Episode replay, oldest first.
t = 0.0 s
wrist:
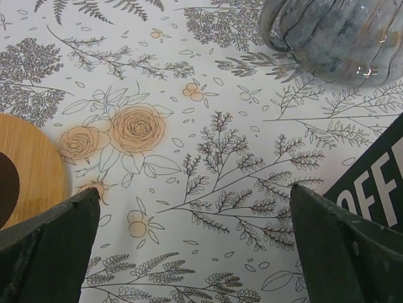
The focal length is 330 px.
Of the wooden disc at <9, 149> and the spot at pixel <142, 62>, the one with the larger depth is the spot at pixel <142, 62>.
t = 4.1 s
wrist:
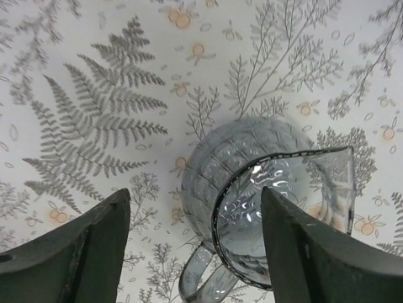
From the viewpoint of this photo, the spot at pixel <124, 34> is 24.9 cm away.
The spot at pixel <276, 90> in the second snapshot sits 25.9 cm from the camera.
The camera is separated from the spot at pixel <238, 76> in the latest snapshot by 25.7 cm.
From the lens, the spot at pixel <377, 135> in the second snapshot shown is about 26.8 cm away.
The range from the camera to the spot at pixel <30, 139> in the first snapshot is 21.0 cm.
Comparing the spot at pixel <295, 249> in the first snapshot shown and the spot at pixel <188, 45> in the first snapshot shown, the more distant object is the spot at pixel <188, 45> in the first snapshot shown.
